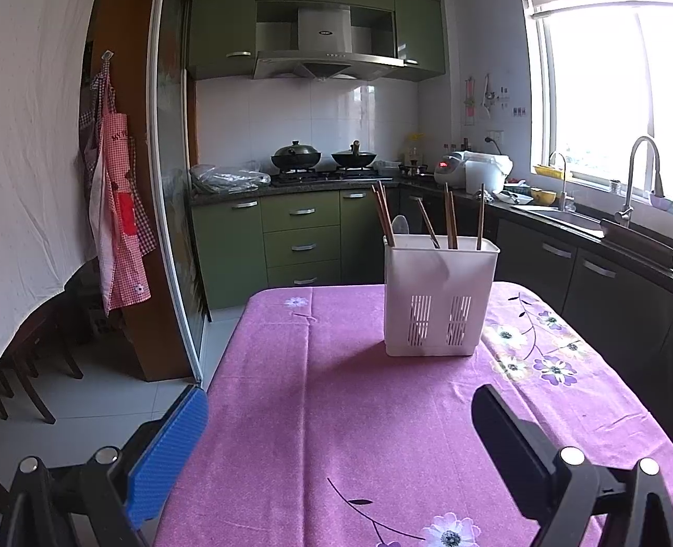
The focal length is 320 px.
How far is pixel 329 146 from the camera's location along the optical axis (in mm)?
2273

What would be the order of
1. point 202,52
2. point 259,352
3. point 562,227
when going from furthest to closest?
point 202,52, point 562,227, point 259,352

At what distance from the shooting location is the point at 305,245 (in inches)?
76.35

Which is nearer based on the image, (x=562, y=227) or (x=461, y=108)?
(x=562, y=227)

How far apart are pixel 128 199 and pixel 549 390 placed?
1347mm

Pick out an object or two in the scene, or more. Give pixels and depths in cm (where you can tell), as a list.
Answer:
- table [290, 400]: 35.4 cm
- spoon [399, 225]

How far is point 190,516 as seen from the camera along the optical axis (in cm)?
20.0

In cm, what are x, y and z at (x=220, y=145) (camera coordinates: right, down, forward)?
(-81.3, -91.6, 204.5)

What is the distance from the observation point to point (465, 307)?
0.39 m

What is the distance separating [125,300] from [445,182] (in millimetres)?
1664

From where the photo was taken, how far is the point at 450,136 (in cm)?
205.3

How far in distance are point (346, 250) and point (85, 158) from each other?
1.56 metres

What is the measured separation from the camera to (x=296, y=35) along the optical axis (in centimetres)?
170.1

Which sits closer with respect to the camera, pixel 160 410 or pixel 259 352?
pixel 259 352

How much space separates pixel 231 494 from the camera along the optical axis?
230 mm

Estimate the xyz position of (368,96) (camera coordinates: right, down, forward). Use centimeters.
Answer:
(24.2, -139.1, 222.9)

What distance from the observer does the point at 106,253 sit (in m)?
0.99

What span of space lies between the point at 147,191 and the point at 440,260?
3.775 ft
